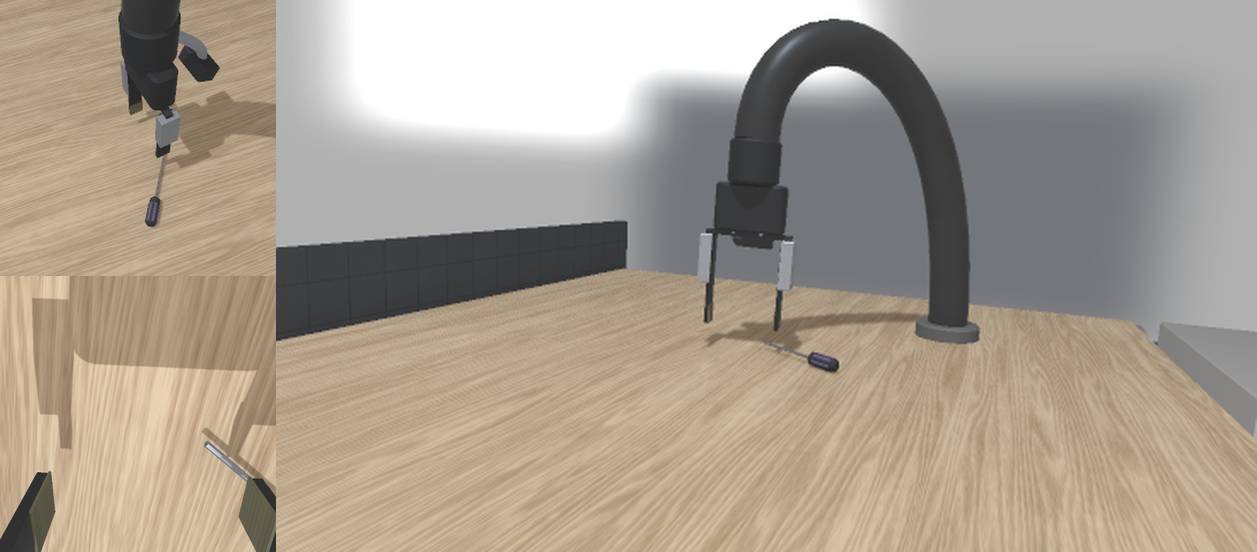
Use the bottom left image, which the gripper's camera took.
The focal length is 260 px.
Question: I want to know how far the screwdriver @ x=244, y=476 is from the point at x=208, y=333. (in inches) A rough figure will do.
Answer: Approx. 3 inches.

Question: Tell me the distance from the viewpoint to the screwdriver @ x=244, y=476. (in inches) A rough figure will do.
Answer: Approx. 5 inches.

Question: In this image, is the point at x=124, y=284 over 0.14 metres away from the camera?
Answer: Nope.

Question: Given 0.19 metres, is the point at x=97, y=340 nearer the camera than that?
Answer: Yep.

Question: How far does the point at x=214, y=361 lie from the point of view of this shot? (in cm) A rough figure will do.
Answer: Approx. 12 centimetres.

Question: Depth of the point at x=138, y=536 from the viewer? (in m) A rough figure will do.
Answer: Approx. 0.16 metres.

